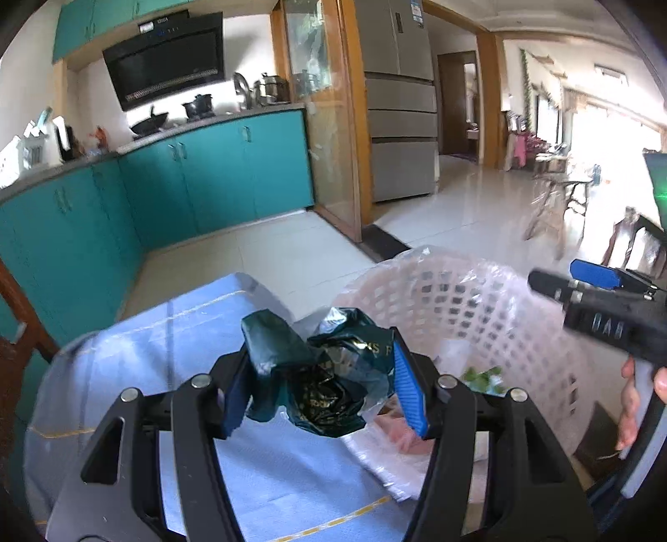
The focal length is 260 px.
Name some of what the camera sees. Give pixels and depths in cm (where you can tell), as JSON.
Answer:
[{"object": "brown wooden chair", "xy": [17, 316]}, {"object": "light blue cloth", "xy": [145, 342], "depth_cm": 25.8}, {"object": "pale pink lattice basket", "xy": [480, 299], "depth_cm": 28.0}, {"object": "crumpled dark green foil wrapper", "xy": [317, 375], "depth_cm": 9.1}]

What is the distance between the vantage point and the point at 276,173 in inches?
61.50

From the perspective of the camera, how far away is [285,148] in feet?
4.948

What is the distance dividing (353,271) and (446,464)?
1098mm

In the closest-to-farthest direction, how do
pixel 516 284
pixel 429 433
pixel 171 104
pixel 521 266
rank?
pixel 429 433 → pixel 516 284 → pixel 521 266 → pixel 171 104

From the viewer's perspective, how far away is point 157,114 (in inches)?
47.14

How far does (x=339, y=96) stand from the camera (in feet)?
3.389

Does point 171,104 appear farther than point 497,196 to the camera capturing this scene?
No

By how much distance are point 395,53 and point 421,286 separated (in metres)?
1.843

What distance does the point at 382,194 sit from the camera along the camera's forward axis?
1761 millimetres

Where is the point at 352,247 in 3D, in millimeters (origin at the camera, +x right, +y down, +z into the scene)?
(150, -106, 1308)

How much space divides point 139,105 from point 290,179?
1.371 m

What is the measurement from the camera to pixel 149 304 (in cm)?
102.0

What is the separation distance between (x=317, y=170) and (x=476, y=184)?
1856 millimetres

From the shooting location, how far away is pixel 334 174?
1367mm

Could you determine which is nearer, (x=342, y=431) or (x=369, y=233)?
(x=342, y=431)

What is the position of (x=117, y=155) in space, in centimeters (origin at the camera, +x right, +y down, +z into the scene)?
(-124.7, -68.2, 105.8)

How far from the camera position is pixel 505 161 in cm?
294.7
